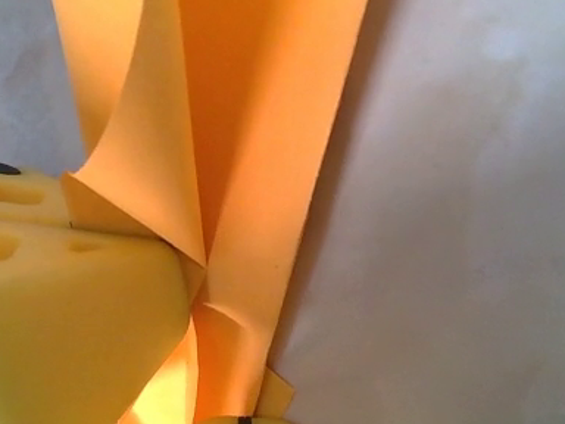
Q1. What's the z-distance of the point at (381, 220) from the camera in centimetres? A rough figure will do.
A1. 7 cm

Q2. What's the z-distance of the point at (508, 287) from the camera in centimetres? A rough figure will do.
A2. 6 cm

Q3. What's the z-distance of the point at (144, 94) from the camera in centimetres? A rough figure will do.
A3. 7 cm

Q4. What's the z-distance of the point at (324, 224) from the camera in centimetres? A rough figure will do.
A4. 8 cm

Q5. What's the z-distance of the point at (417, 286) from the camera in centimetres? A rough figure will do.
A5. 7 cm

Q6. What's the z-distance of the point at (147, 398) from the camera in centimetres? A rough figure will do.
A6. 11 cm

